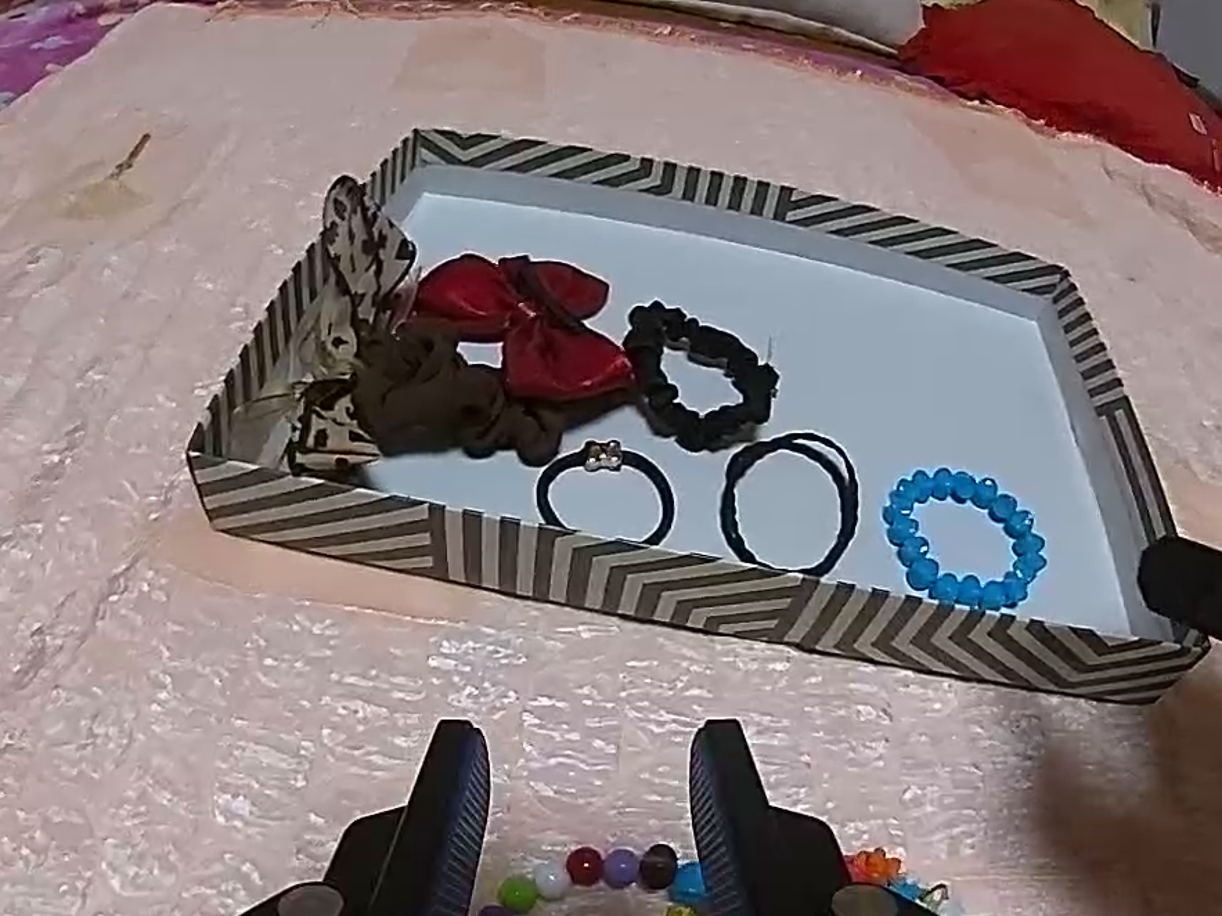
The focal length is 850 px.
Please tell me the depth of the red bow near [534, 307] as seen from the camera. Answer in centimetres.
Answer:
31
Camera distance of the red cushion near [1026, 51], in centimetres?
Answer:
65
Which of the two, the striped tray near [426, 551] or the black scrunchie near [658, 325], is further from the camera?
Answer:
black scrunchie
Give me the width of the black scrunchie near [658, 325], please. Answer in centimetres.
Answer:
6
